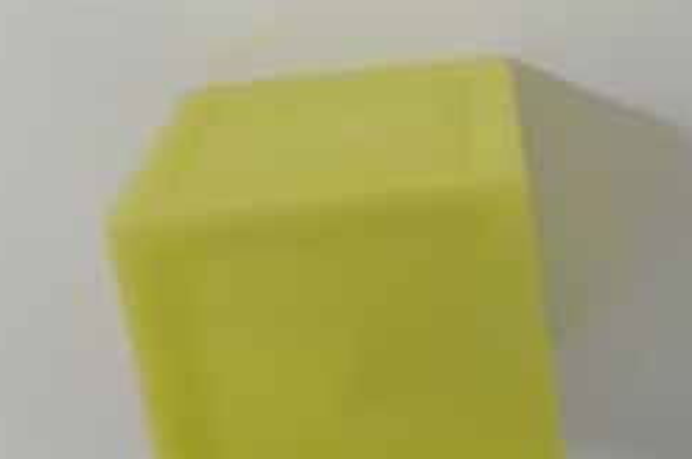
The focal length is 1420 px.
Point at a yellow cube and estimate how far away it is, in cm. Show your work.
Position in the image: (323, 233)
Edge pixels: (135, 346), (538, 295)
Apparent span = √((538 - 135)² + (346 - 295)²) = 406 px
Actual span ≈ 5.2 cm
Distance = focal length · actual span / apparent span = 1420 · 5.2 / 406 = 18.2 cm
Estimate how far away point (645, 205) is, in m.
0.233
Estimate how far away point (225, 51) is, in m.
0.227
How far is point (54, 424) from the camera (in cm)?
24.3
